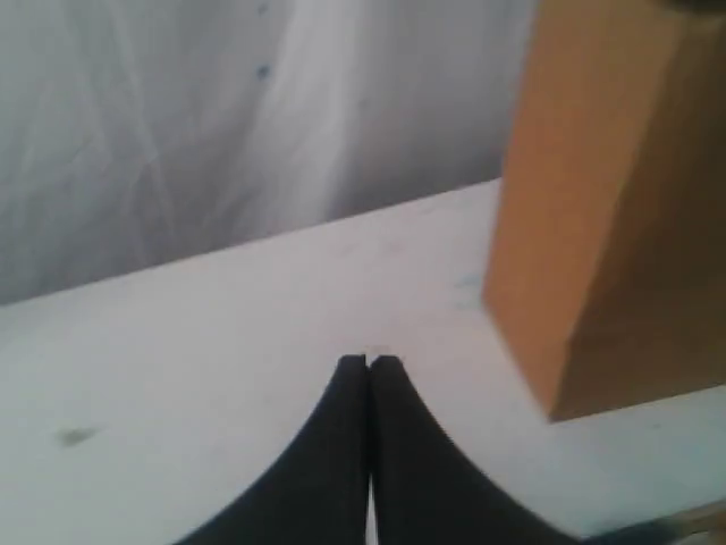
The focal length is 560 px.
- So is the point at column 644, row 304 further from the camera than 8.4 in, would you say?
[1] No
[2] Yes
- [2] Yes
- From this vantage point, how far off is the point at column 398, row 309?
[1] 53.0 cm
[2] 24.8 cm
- [1] 53.0 cm
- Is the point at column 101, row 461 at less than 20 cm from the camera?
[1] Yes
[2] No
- [2] No
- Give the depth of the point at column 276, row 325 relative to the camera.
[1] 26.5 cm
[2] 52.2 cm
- [2] 52.2 cm
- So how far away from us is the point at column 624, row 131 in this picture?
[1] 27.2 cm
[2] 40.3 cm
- [1] 27.2 cm
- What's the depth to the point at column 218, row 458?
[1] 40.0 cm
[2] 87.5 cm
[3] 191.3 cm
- [1] 40.0 cm
